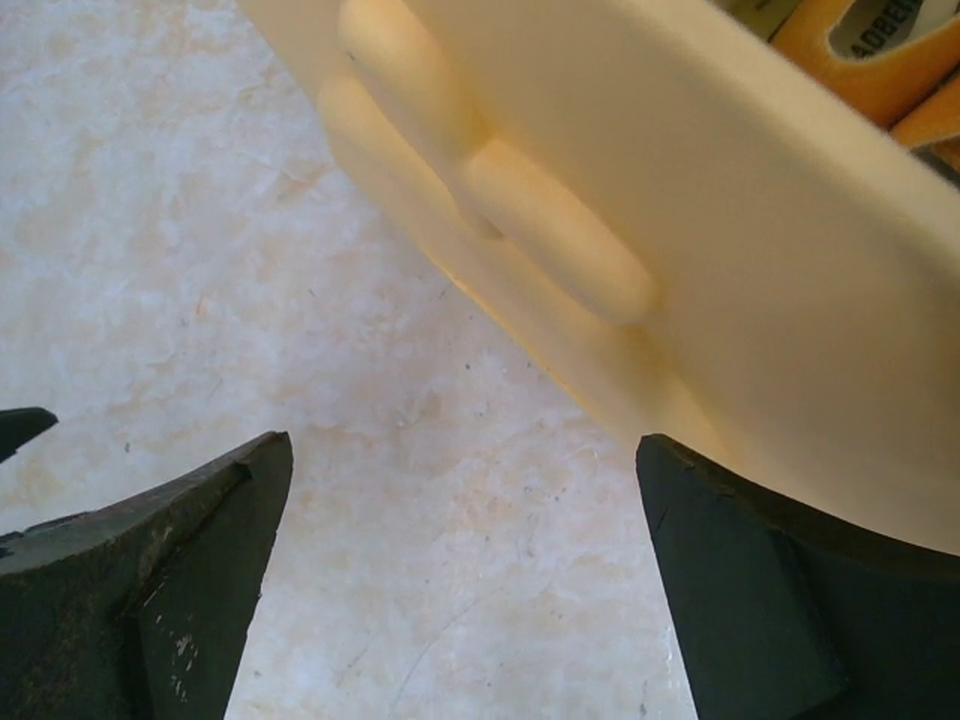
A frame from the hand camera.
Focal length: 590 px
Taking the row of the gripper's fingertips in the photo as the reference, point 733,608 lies below it.
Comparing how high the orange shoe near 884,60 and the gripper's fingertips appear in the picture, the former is higher.
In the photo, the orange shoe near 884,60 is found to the right of the gripper.
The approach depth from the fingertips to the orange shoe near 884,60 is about 0.117 meters.
